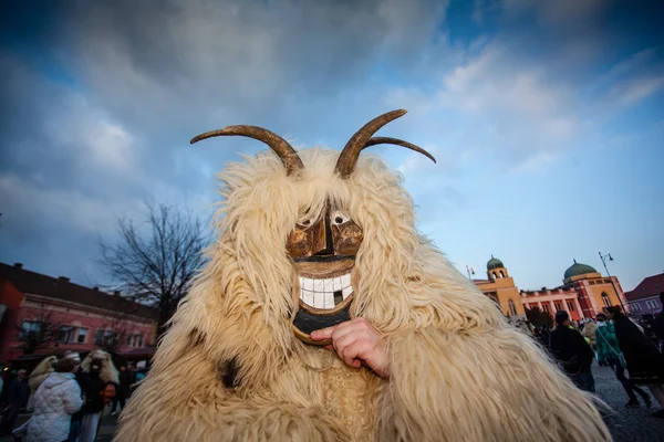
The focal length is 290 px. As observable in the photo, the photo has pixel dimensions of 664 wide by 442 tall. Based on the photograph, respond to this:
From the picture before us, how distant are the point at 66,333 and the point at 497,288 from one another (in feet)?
186

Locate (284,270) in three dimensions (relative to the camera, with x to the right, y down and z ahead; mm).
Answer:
(-209, 219, 1283)

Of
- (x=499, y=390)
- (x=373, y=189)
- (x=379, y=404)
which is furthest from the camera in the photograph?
(x=373, y=189)

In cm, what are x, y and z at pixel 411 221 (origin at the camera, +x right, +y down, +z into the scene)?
(38, 0, 138)

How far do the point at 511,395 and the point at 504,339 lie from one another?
0.19 meters

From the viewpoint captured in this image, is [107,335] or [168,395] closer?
[168,395]

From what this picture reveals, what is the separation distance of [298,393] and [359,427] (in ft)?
0.86

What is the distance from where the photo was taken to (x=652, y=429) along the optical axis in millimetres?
4066

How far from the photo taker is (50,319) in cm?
2372

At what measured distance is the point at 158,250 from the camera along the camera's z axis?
10.7m

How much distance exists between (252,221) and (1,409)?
55.2 feet

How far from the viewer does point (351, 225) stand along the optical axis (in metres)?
1.33

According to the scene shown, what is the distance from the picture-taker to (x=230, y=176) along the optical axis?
1512mm

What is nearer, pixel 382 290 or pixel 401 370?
pixel 401 370

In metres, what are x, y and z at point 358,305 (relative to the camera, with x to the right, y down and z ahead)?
(0.11, 0.37, 1.25)

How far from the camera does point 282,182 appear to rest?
4.51ft

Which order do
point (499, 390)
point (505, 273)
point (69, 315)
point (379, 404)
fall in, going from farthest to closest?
1. point (505, 273)
2. point (69, 315)
3. point (379, 404)
4. point (499, 390)

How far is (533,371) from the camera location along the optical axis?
96 cm

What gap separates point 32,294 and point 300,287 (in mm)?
33392

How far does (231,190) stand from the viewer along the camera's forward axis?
150 cm

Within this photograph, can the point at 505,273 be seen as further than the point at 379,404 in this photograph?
Yes

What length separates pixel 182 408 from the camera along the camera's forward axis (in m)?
1.02

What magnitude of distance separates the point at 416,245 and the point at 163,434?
116 centimetres
